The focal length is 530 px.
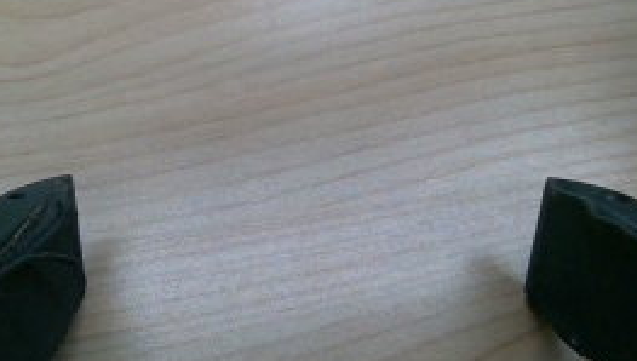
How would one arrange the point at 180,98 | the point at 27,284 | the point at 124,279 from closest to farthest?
the point at 27,284, the point at 124,279, the point at 180,98

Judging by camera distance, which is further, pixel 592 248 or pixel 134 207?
pixel 134 207

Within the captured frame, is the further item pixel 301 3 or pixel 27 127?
pixel 301 3

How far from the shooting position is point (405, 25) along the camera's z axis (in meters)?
0.133

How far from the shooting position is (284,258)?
102 millimetres

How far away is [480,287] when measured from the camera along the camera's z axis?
0.342 feet

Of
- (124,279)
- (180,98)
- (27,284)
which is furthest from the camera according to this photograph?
(180,98)

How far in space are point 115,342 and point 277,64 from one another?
0.071m

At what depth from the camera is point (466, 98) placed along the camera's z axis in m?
0.124

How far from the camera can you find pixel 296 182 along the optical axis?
0.110 metres

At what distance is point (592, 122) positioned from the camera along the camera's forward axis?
0.125 meters

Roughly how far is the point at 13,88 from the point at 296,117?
0.065 metres

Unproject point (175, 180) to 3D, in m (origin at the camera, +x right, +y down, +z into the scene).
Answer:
(-0.030, 0.000, 0.107)

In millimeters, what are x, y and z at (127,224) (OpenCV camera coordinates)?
(-39, 9, 102)

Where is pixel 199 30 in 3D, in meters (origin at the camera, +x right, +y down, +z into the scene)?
(-0.029, -0.036, 0.126)

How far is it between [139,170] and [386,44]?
2.57 inches

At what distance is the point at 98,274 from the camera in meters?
0.096

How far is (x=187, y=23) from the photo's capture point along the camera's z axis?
12.7 cm

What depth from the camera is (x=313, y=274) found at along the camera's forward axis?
0.333 ft

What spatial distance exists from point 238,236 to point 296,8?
2.44 inches

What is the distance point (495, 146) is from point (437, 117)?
1.4 cm

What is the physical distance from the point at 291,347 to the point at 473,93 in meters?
0.071

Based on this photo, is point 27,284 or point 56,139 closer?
point 27,284
